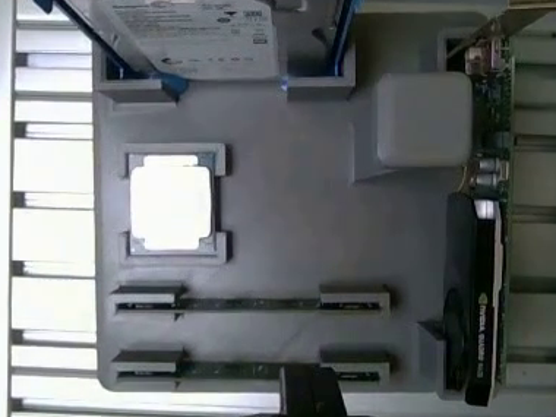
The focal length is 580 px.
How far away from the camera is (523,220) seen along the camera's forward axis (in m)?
0.32

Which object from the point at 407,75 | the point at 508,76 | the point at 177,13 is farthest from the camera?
the point at 508,76

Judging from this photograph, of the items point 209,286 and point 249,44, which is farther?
point 209,286

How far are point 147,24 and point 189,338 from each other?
17.2 cm

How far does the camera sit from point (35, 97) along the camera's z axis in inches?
12.86

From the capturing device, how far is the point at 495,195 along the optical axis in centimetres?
24.6

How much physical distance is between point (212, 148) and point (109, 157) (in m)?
0.06

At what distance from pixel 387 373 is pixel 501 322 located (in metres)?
0.07

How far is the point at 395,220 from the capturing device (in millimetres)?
314

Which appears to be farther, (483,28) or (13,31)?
(13,31)

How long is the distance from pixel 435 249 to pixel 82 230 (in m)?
0.20

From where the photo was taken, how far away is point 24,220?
0.33 metres

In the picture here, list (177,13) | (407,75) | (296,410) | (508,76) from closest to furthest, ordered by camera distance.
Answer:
(296,410)
(407,75)
(177,13)
(508,76)

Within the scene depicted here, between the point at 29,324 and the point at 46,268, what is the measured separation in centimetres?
3.4

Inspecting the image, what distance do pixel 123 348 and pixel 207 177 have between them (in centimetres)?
10.7

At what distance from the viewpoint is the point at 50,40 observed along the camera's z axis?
32.6cm

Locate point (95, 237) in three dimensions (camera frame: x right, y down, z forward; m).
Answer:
(-0.102, 0.016, 0.319)

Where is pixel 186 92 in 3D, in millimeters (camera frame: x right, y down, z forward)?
(-50, -63, 316)

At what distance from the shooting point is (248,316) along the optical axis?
0.32 meters

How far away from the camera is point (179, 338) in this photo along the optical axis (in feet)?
1.04

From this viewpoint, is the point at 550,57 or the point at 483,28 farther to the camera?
the point at 550,57

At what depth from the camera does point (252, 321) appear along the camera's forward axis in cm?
31.6

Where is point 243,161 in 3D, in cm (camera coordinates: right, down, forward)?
(-1.9, -2.5, 31.6)
